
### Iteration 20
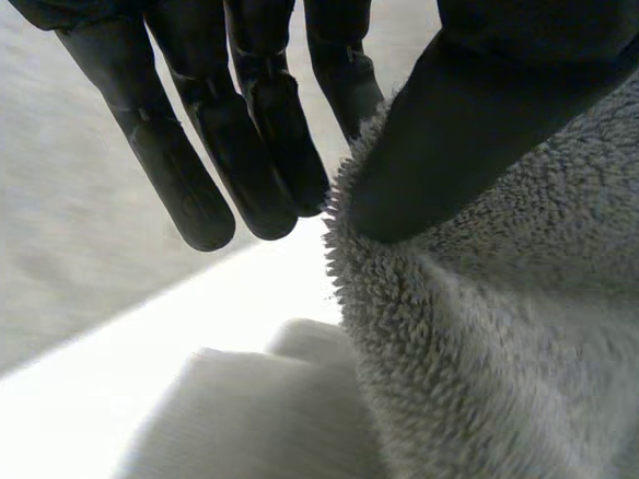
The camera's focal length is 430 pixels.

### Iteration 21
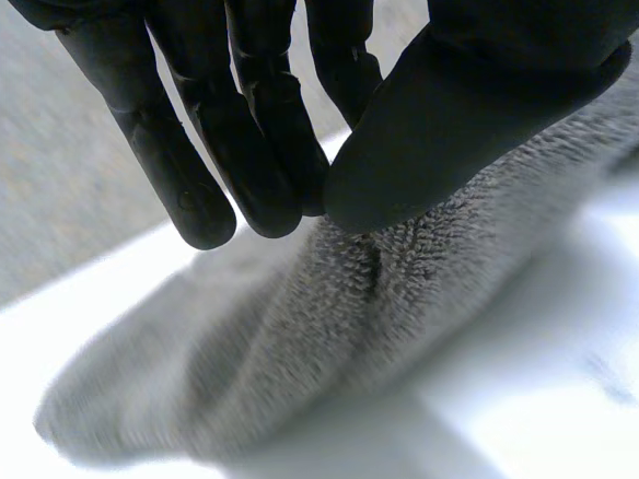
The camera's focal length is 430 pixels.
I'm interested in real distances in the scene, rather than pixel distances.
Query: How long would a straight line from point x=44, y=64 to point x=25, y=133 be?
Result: 10.2 centimetres
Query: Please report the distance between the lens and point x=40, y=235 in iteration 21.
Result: 65.6 centimetres
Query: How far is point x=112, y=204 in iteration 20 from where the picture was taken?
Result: 58.5 centimetres
